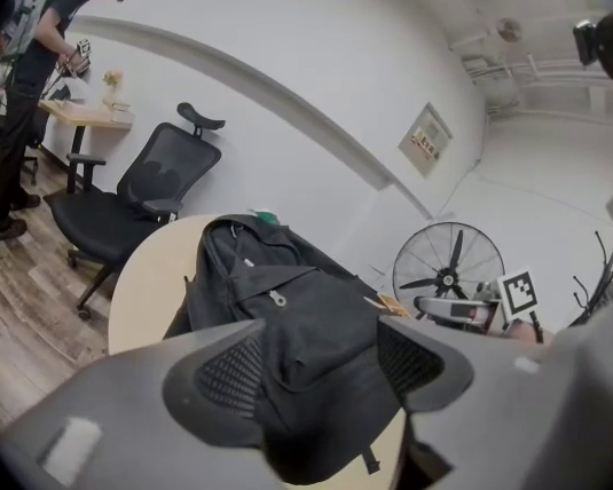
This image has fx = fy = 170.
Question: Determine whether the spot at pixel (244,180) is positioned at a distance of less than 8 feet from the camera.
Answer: Yes

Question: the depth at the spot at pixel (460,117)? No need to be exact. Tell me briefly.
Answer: The spot at pixel (460,117) sits about 3 feet away.

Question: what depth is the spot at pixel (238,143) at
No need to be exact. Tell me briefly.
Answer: The depth is 4 feet.

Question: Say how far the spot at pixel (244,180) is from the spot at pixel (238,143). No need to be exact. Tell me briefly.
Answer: About 1 foot, straight-line.

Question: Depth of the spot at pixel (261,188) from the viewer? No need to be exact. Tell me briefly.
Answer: Depth: 4 feet.

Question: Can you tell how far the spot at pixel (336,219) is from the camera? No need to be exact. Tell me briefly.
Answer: About 5 feet from the camera.

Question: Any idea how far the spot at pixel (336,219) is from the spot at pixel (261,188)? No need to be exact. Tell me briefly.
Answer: approx 2 feet

